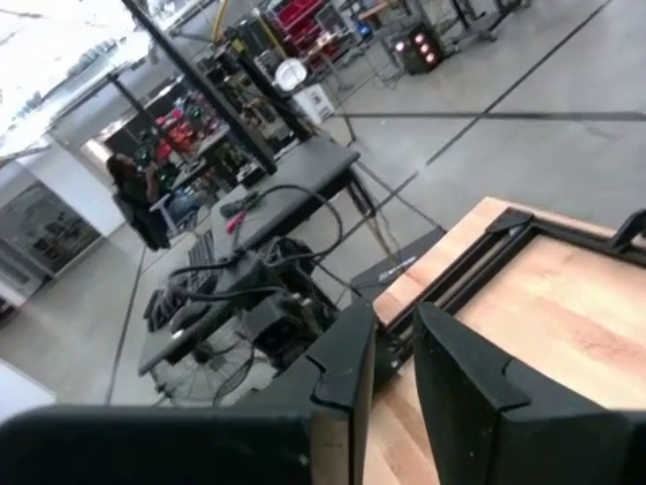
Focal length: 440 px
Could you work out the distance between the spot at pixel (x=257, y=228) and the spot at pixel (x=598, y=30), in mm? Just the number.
3197
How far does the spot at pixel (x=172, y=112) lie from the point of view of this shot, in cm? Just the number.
474.9
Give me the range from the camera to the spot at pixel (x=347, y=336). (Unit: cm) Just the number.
8.3
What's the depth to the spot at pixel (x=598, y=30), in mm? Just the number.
2972
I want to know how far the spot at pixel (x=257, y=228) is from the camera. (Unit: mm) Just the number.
1107
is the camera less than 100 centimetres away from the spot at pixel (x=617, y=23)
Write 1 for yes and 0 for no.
0
